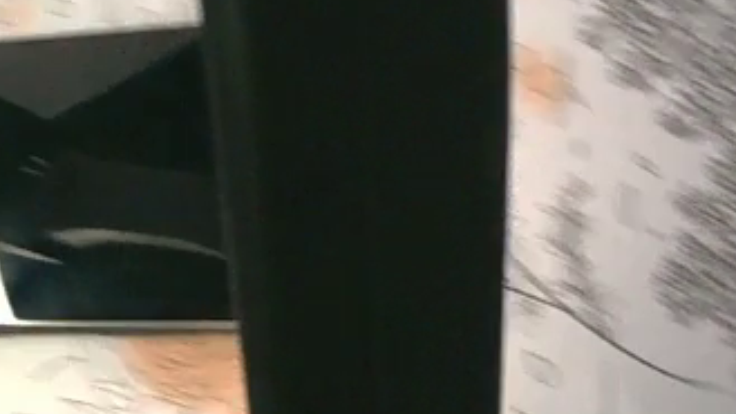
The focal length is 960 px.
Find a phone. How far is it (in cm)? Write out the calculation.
Position in the image: (14, 207)
Edges: (9, 40), (12, 329)
Apparent size = sqrt((12 - 9)^2 + (329 - 40)^2) = 289 px
Physical size: about 7.1 cm
Distance from the camera = focal length * physical size / apparent size = 960 * 7.1 / 289 = 23.6 cm
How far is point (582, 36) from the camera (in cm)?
21.5
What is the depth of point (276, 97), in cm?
3.5
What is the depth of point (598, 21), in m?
0.215
